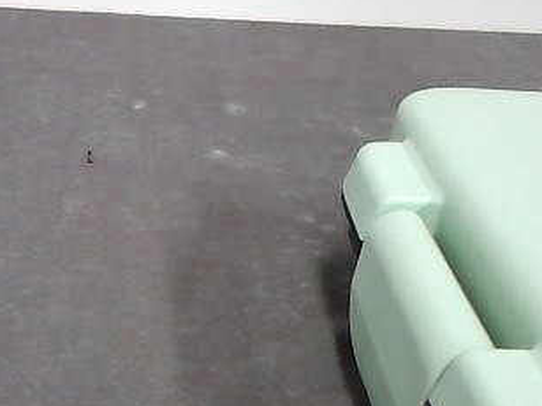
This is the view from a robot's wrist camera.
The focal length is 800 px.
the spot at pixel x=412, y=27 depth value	29.0 inches
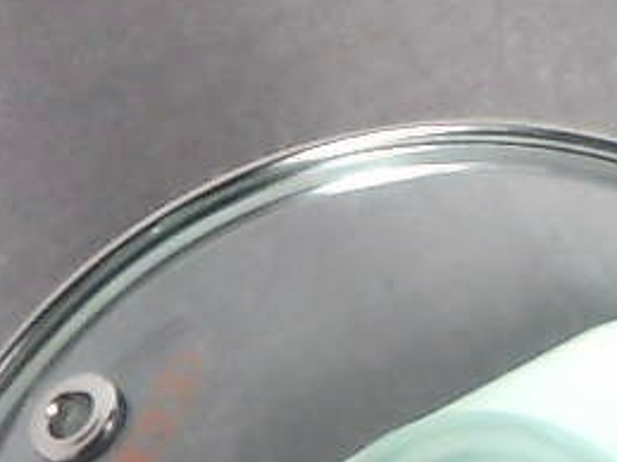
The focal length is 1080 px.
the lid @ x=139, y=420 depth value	6.4 inches
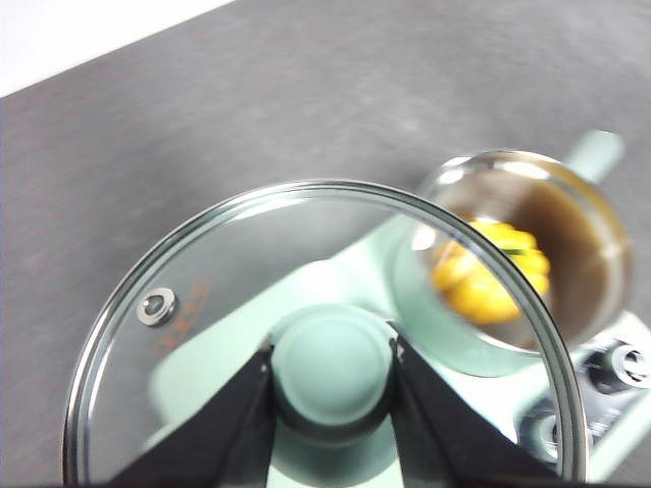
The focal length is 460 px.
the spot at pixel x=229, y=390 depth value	3.7 inches
